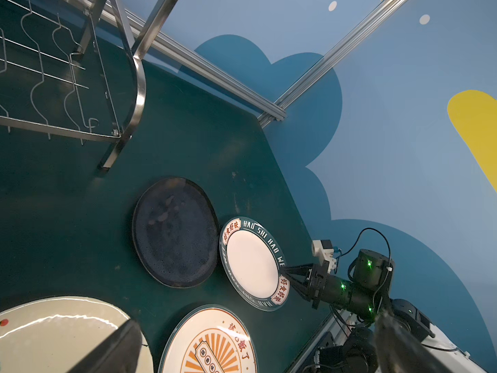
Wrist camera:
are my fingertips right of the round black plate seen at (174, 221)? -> Yes
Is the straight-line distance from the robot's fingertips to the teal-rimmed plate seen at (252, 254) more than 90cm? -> No
